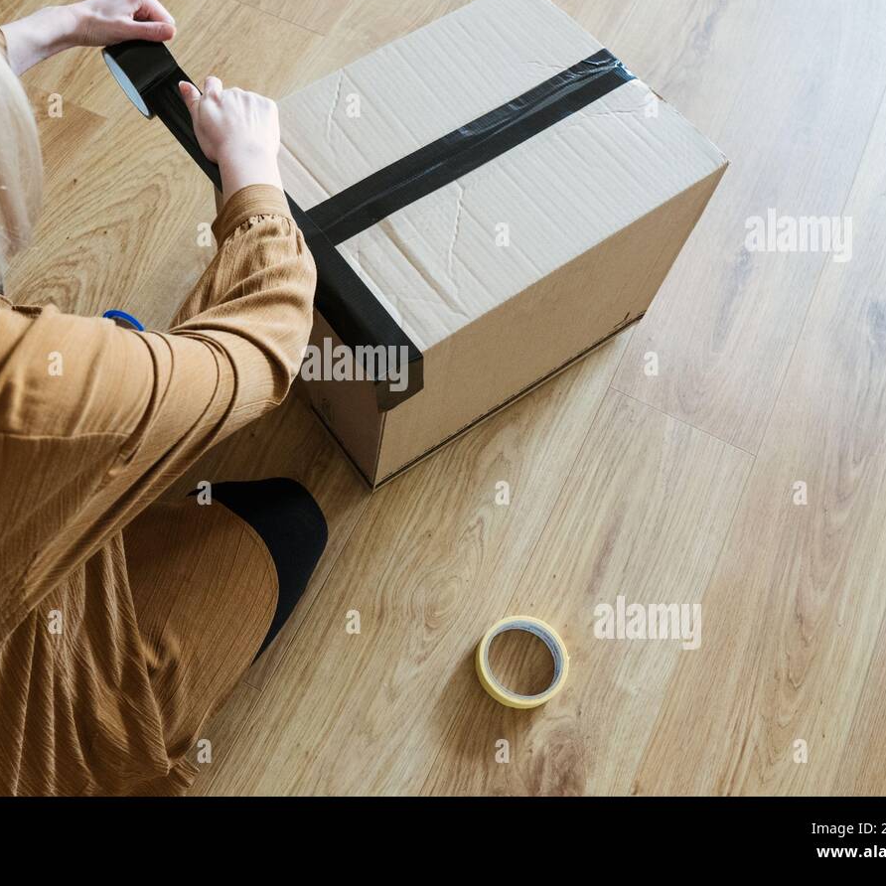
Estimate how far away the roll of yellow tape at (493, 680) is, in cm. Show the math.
Edge pixels: (474, 660), (569, 660)
Real span ≈ 11.4 cm
Span in pixels = 569 - 474 = 95 px
Focal length ≈ 940 px
Distance = focal length · real span / span in pixels = 940 · 11.4 / 95 = 112.8 cm
